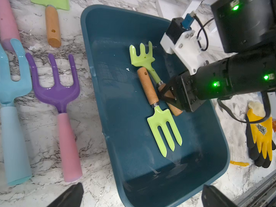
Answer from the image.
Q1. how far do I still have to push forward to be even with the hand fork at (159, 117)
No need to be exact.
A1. Roughly 21 centimeters

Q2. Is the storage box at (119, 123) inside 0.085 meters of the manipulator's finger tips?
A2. No

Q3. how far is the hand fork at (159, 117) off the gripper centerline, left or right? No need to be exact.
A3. Right by 4 centimeters

